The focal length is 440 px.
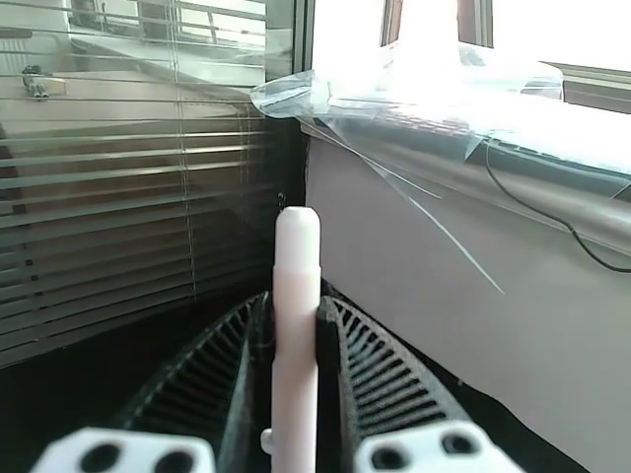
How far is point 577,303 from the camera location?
401 mm

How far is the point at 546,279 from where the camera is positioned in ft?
1.37

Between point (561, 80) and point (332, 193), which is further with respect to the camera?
point (332, 193)

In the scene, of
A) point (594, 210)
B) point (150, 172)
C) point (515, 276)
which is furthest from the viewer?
point (150, 172)

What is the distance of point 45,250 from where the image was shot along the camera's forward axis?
1.727ft

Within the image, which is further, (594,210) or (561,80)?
(561,80)

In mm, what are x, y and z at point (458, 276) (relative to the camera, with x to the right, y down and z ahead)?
(148, 44, 499)

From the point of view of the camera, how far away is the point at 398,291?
0.59 meters

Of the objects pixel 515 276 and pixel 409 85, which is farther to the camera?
pixel 409 85

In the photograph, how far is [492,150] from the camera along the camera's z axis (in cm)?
41.9

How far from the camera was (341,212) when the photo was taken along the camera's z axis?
641 millimetres

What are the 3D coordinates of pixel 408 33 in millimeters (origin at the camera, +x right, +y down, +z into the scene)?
(134, -331, 729)

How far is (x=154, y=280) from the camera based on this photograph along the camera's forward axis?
63.4 cm

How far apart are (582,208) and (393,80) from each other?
317mm

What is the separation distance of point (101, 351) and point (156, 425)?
0.55 meters

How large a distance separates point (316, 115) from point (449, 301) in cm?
26.4

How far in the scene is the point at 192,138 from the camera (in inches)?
23.36

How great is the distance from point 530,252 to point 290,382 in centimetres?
35.5

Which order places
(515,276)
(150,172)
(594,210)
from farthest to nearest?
(150,172), (515,276), (594,210)

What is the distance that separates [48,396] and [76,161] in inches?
10.45

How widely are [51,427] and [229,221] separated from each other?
1.113 ft

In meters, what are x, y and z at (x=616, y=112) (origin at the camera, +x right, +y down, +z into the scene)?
(0.429, -0.184, 0.658)

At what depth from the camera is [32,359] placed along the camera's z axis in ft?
1.78
